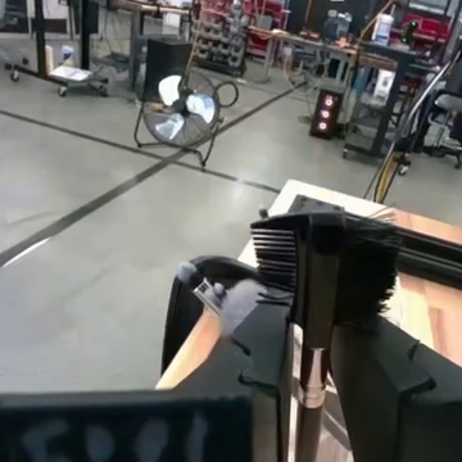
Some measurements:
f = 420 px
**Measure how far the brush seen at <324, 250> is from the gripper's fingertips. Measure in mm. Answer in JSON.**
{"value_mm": 30}

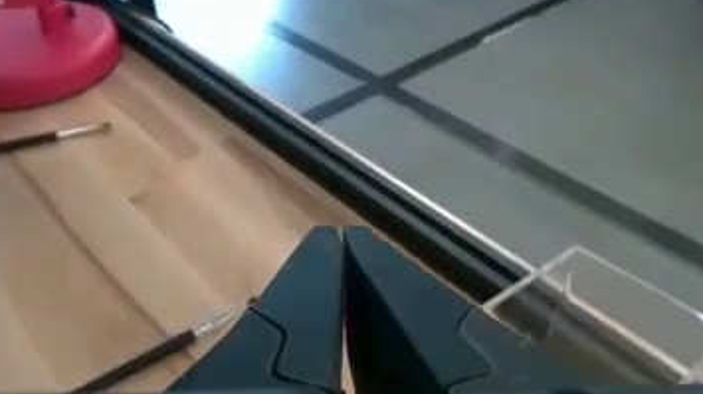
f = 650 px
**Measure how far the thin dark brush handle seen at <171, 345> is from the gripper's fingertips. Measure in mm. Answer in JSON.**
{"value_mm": 223}

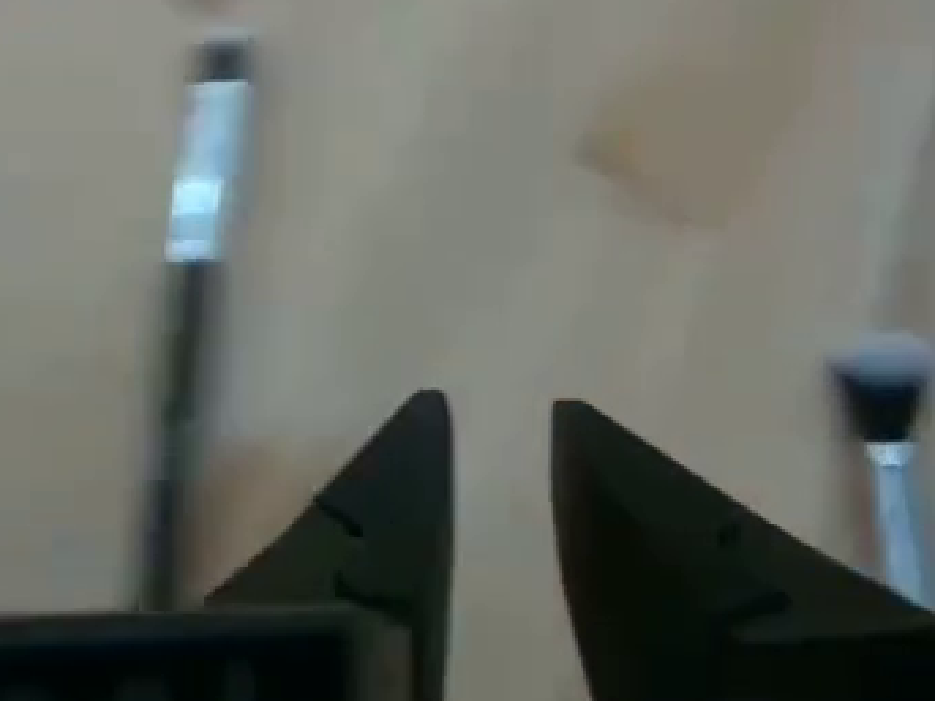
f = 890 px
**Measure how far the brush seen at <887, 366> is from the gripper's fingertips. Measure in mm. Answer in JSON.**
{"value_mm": 159}

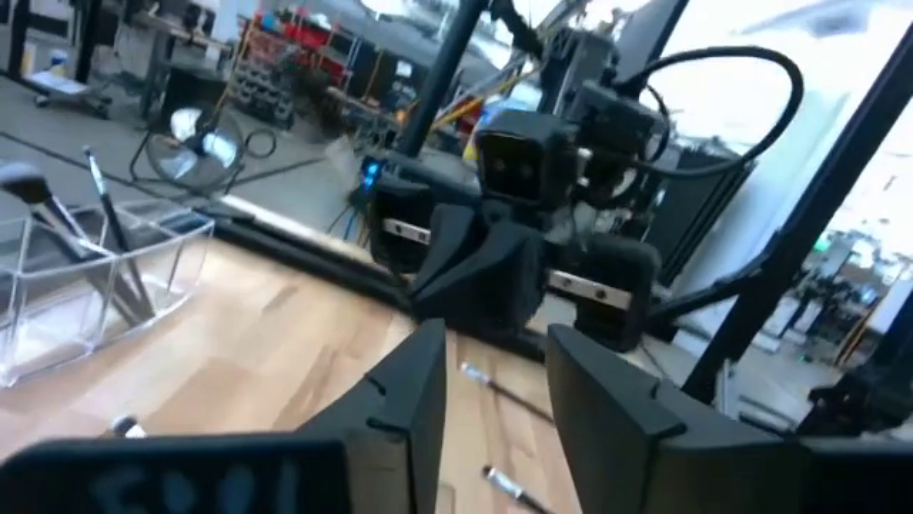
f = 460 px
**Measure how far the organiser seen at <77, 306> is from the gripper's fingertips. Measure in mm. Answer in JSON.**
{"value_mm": 351}

